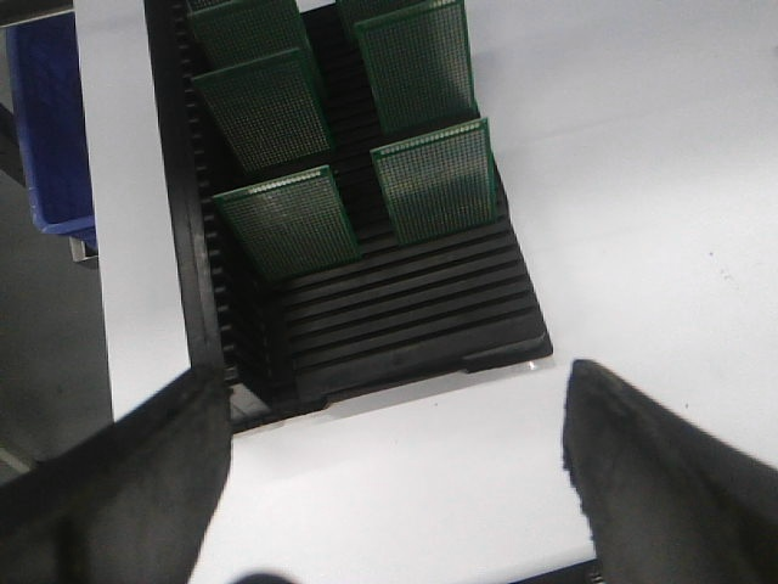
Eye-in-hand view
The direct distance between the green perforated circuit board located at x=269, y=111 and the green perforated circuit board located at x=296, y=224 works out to 7.0 centimeters.
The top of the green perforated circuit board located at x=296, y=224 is 9.0 centimeters above the table.
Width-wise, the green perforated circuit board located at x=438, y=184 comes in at 5.8 centimeters.
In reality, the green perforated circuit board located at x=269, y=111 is 5.7 centimeters wide.
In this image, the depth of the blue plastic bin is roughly 80.8 centimeters.
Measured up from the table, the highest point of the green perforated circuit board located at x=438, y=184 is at 9.5 centimeters.
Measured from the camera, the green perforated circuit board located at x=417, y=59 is 33.6 centimeters away.
